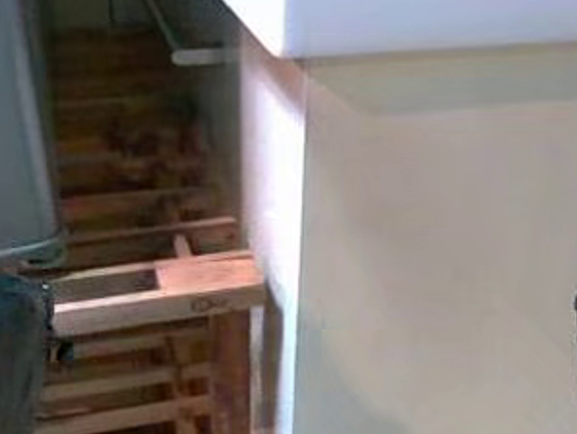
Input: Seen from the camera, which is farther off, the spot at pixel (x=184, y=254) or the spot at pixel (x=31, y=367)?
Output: The spot at pixel (x=184, y=254)
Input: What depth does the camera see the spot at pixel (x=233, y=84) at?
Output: 43.0 centimetres
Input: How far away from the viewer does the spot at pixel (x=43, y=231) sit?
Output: 38.1 centimetres
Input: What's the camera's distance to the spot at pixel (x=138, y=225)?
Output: 46.0 centimetres
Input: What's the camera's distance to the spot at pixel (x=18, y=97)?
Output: 34.5 centimetres
